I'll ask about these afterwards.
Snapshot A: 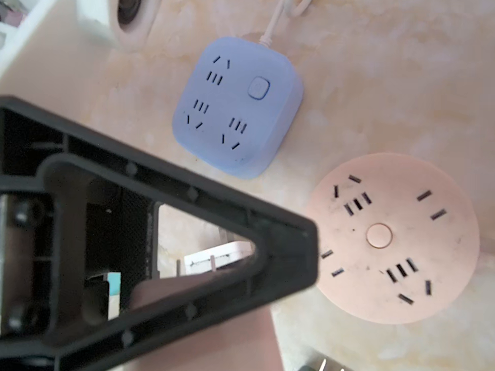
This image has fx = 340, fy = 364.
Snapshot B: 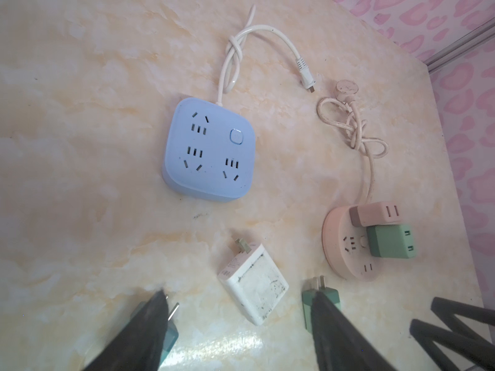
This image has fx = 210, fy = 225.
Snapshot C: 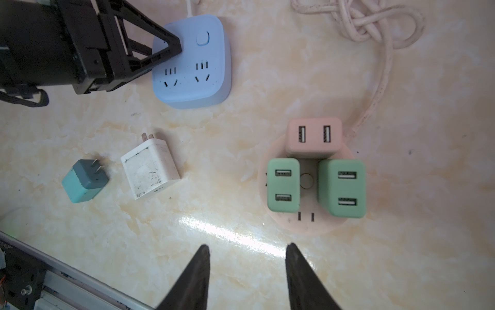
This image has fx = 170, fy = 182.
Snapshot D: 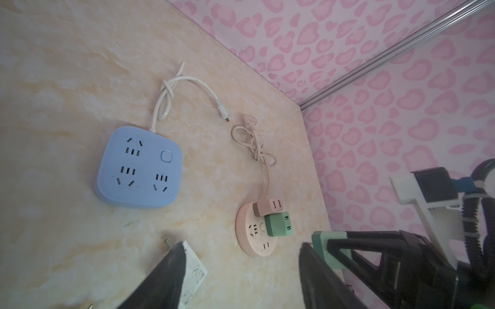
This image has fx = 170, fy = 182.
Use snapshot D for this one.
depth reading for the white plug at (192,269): 23 centimeters.
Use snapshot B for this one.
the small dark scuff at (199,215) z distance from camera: 23 centimeters.
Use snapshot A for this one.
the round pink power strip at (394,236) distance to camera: 22 centimeters.
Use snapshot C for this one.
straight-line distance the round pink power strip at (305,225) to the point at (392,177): 11 centimeters.
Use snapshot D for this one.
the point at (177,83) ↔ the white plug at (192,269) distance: 32 centimeters.
